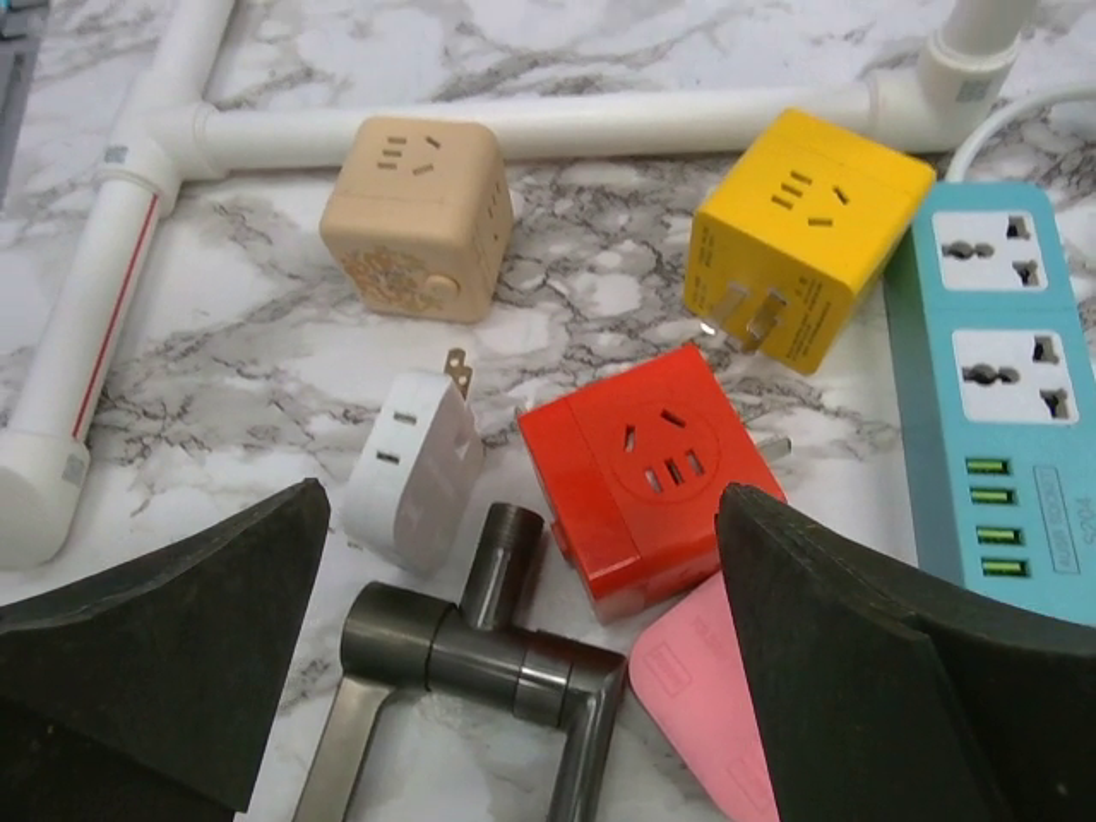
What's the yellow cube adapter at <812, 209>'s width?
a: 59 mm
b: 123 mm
a
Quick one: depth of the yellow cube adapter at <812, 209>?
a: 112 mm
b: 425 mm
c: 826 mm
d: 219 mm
d
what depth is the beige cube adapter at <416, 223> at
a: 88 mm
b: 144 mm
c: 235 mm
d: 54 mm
c
